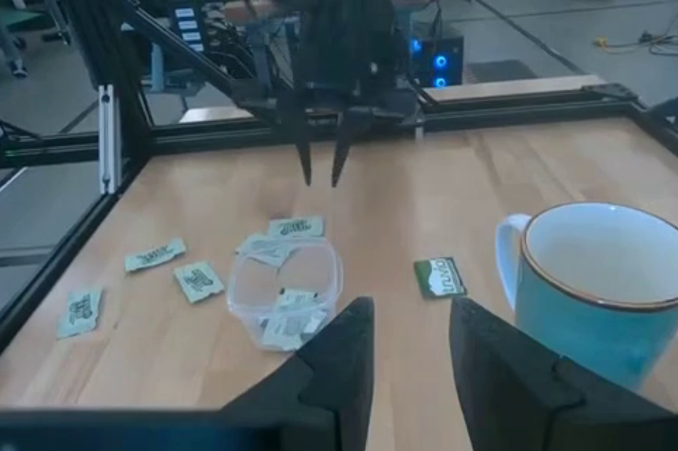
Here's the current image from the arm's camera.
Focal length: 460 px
Forward gap along the gripper's axis between gripper tips and the mug? Tell me briefly.
Answer:
Around 11.7 centimetres forward.
Need to know: does aligning with the mug require a leftward move of the jaws? True or false?
Answer:
False
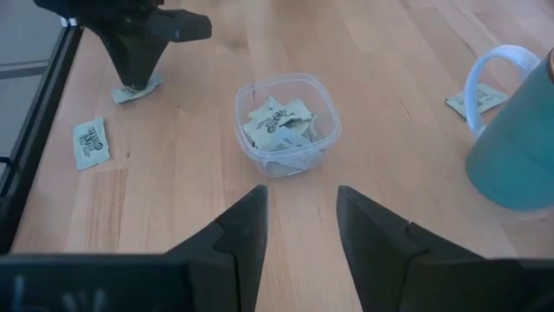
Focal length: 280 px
Forward gap along the gripper's axis between gripper tips and the teal mug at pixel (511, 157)? Tell me briefly.
Answer:
Around 10.5 centimetres forward.
Need to know: does aligning with the teal mug require a leftward move of the jaws? True or false?
Answer:
False
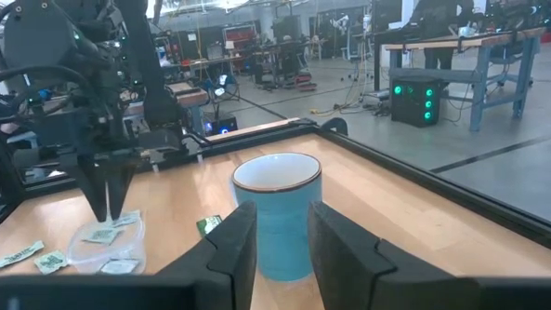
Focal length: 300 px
Forward gap along the gripper's axis between gripper tips and the cup at pixel (277, 180)? Tell me briefly.
Answer:
Around 17.7 centimetres forward.
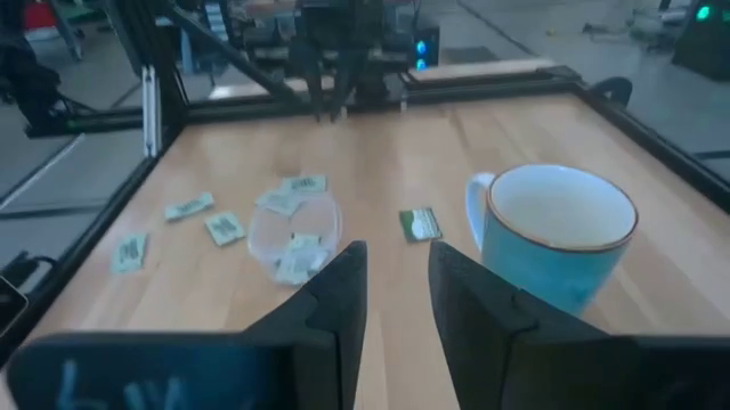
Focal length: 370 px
Forward gap along the gripper's axis between gripper tips and the mug? Tell me briefly.
Answer:
Around 11.7 centimetres forward.
